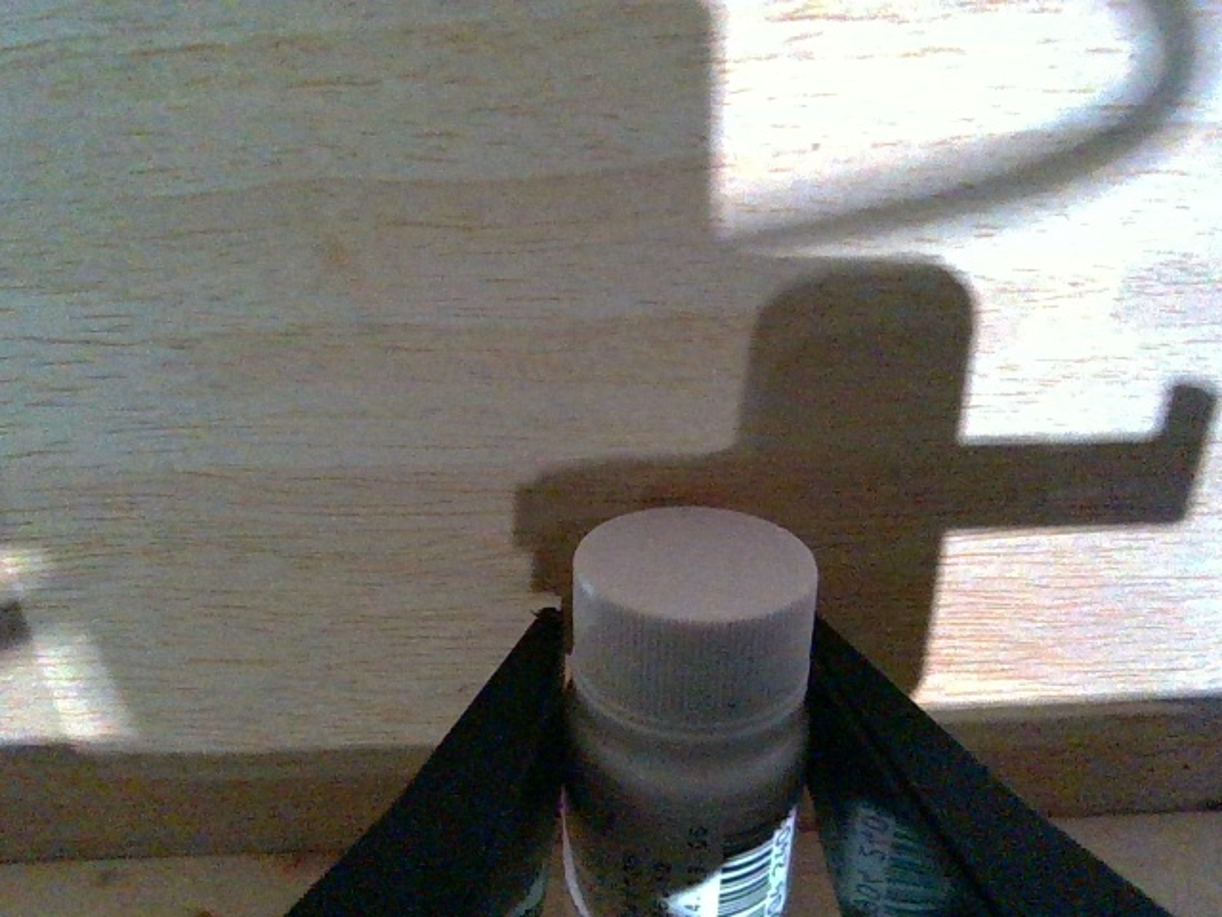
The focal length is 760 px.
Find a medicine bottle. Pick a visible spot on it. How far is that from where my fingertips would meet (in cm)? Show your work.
Where the fingertips would meet: pixel (671, 638), depth ~ 10.0 cm
Medicine bottle: pixel (694, 597), depth ~ 7.8 cm
Ahead = object depth - fingertip depth = 7.8 - 10.0 = -2.2 cm
Right of the fingertips ~ 0.1 cm
Down from the fingertips ~ -0.9 cm
Straight-line distance = sqrt(ahead**2 + right**2 + down**2) = sqrt((-2.2)**2 + 0.1**2 + (-0.9)**2) = 2.4 cm
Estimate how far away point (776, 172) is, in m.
0.080
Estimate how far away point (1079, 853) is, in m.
0.062
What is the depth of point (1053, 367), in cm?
8.9
